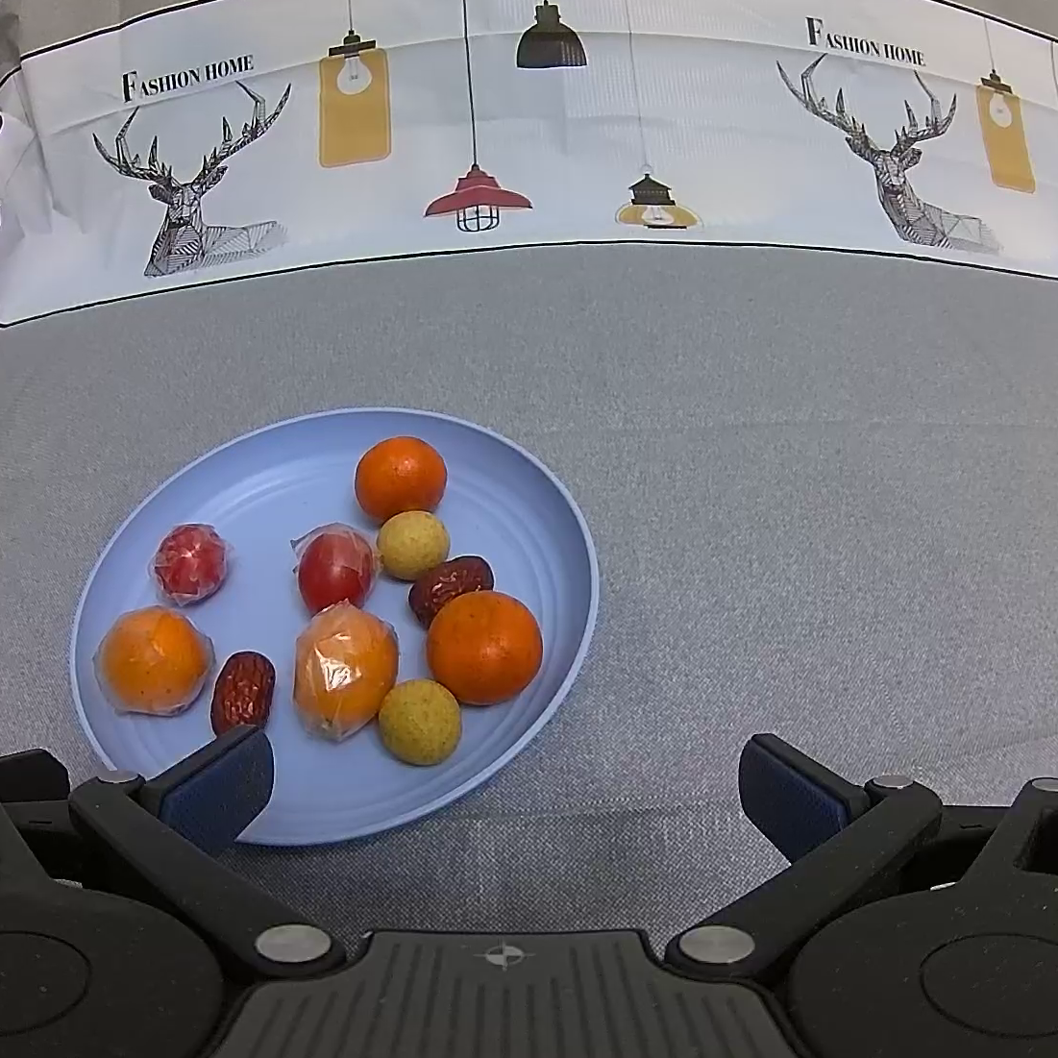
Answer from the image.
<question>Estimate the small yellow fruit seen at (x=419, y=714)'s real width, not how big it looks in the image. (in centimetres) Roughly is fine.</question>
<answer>around 3 centimetres</answer>
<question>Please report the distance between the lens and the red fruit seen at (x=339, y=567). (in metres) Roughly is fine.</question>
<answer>around 0.26 metres</answer>
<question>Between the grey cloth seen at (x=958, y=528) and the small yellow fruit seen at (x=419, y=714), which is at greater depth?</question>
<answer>the grey cloth</answer>
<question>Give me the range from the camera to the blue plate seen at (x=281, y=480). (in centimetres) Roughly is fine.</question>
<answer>around 32 centimetres</answer>
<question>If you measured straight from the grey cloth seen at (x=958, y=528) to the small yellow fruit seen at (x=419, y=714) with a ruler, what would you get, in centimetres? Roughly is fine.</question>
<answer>around 26 centimetres</answer>
